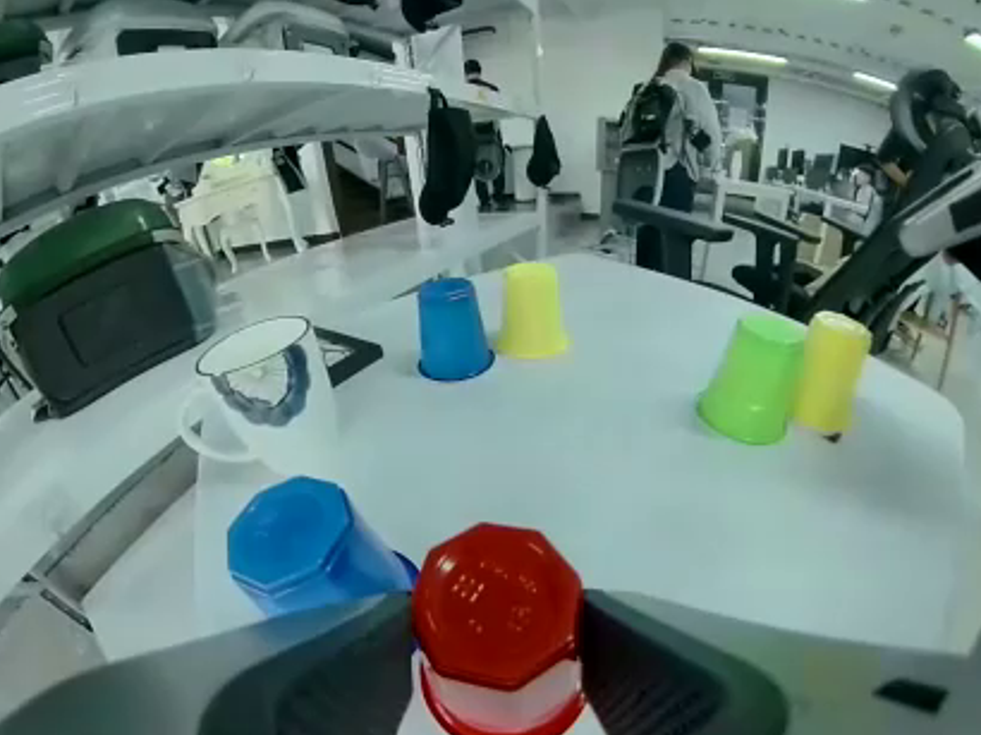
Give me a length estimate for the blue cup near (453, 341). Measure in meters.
about 0.087 m
